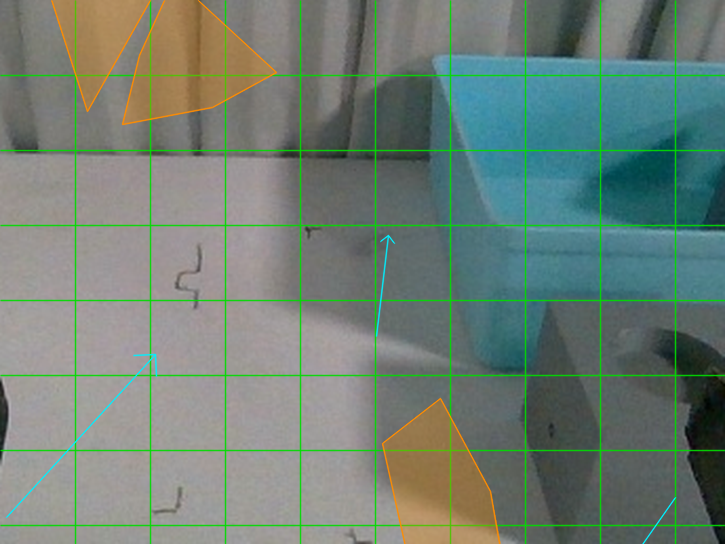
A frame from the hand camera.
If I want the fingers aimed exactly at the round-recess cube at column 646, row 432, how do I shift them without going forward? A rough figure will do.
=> Roughly 6 inches to the right and 7 inches down.
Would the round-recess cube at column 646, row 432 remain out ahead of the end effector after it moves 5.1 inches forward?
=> Yes.
